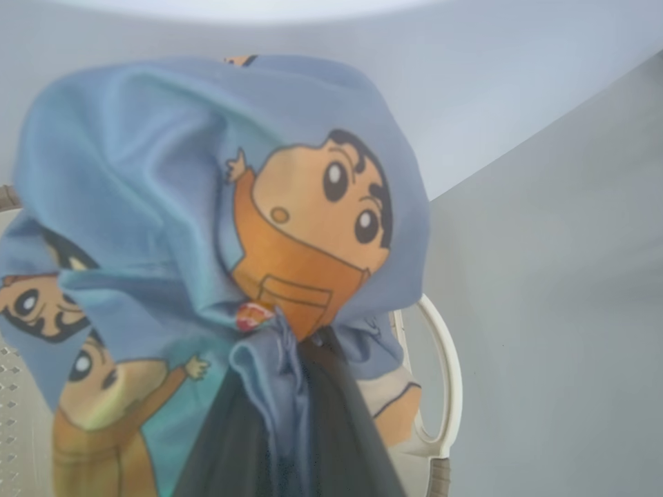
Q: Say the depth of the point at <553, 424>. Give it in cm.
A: 43.5
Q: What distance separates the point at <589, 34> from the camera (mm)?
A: 199
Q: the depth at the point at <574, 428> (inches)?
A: 17.5
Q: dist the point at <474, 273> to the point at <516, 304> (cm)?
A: 7.7
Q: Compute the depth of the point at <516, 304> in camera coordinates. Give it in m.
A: 0.493
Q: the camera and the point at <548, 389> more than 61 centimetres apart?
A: No.
